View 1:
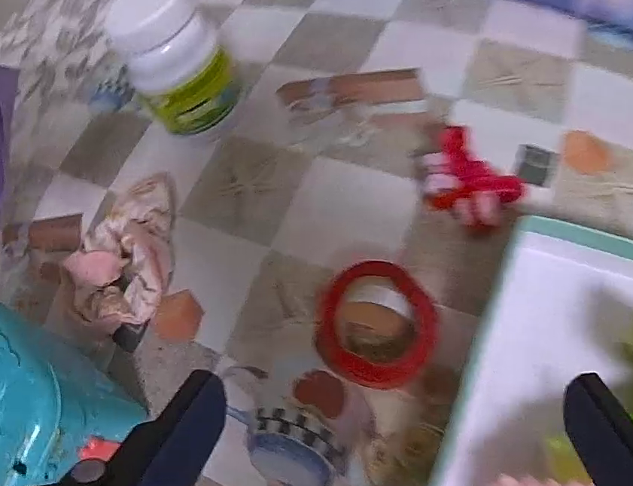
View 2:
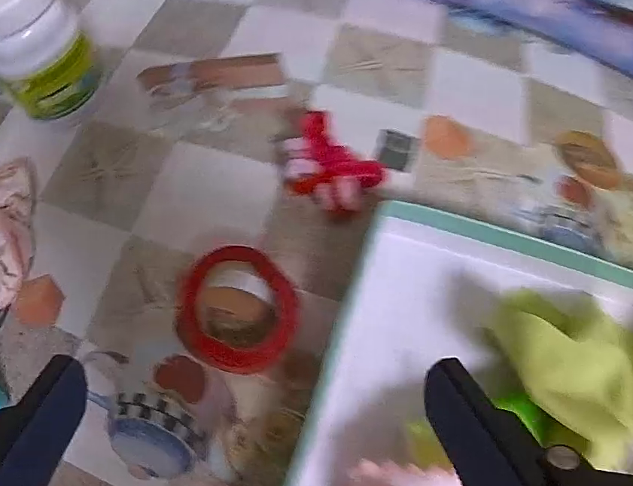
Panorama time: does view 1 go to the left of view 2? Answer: yes
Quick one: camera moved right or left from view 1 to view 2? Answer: right
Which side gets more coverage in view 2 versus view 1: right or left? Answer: right
